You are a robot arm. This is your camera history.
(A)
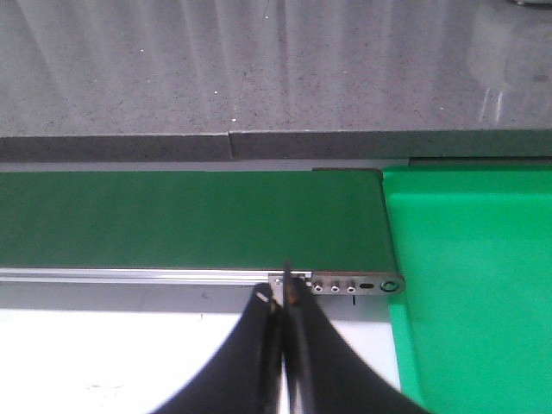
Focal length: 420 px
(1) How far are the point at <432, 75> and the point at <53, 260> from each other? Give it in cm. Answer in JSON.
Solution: {"estimate_cm": 53.3}
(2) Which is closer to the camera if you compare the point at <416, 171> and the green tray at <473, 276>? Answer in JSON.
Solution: {"estimate": "green tray at <473, 276>"}
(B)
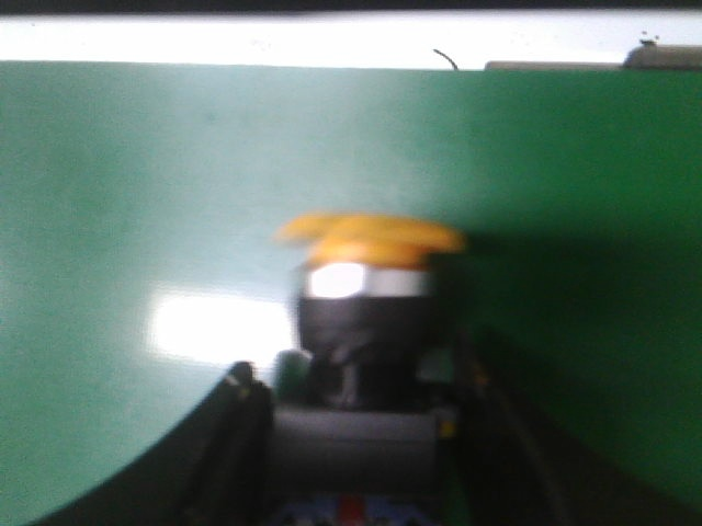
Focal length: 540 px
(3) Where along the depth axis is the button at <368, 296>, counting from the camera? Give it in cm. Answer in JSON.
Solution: {"estimate_cm": 9.9}
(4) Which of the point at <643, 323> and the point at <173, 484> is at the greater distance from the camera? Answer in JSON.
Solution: {"estimate": "point at <643, 323>"}
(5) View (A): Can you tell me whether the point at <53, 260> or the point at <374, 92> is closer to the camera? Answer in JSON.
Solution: {"estimate": "point at <53, 260>"}
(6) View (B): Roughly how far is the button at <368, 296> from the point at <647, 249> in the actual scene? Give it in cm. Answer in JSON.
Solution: {"estimate_cm": 6.9}
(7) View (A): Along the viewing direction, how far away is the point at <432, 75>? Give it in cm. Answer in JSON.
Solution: {"estimate_cm": 60.8}
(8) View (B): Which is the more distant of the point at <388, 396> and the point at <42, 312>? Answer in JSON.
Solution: {"estimate": "point at <42, 312>"}
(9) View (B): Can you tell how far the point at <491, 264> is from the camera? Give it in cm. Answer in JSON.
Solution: {"estimate_cm": 12.7}
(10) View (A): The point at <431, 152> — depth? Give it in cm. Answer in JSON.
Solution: {"estimate_cm": 51.2}
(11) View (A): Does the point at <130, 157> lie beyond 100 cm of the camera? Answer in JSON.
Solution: {"estimate": false}
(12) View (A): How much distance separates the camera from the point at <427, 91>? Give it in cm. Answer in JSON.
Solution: {"estimate_cm": 57.1}
